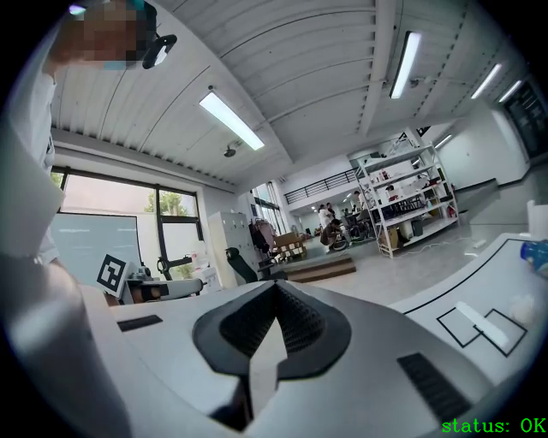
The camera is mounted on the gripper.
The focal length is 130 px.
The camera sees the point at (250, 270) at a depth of 6.5 ft.
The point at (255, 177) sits 11.8 ft from the camera.
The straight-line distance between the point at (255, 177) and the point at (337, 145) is 7.8 ft.
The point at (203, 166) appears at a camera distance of 8.2 ft.
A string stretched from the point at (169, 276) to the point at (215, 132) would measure 7.1 ft.
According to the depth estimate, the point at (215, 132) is 5.8 ft from the camera.
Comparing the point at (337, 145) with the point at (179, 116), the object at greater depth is the point at (337, 145).
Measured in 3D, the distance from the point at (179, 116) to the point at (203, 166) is 4.3 ft.
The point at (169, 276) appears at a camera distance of 3.6 ft.
